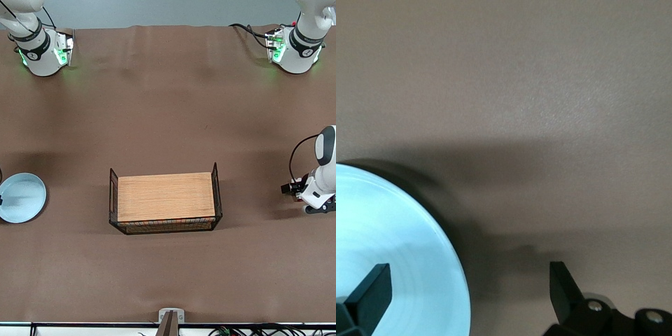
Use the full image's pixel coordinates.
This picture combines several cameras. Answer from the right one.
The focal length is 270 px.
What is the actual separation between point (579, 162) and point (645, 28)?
86mm

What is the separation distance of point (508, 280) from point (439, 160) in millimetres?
92

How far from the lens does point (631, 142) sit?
0.168m

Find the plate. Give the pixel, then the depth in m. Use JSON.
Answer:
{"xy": [339, 237], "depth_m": 0.178}

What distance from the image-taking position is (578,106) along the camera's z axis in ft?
0.545

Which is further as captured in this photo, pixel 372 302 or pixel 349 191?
pixel 349 191

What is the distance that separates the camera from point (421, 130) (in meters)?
0.170

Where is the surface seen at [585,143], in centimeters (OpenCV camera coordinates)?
(5.0, -1.5, 16.9)

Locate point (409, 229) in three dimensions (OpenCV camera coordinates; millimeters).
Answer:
(-62, 41, 174)

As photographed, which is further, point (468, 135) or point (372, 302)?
point (468, 135)

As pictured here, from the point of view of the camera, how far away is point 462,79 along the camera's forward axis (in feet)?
0.545

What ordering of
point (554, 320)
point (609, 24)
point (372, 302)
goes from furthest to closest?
1. point (554, 320)
2. point (609, 24)
3. point (372, 302)

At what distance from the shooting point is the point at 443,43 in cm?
16.4

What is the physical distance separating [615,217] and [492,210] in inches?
3.05

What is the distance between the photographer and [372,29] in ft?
0.538

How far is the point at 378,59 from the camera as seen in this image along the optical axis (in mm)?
166

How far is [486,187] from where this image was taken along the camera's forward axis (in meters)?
0.173

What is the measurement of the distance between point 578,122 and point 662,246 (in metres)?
0.094
